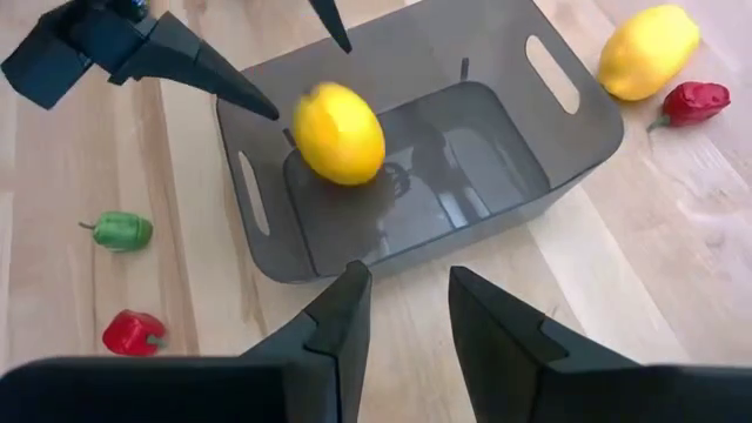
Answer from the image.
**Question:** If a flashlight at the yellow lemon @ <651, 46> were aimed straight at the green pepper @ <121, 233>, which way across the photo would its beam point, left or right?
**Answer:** Left

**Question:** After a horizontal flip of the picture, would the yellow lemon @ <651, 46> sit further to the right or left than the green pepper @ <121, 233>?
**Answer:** Left

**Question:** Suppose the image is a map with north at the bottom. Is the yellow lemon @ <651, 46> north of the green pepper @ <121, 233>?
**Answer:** No

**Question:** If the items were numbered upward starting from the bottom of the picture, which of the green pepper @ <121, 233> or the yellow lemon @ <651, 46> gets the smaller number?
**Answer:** The green pepper

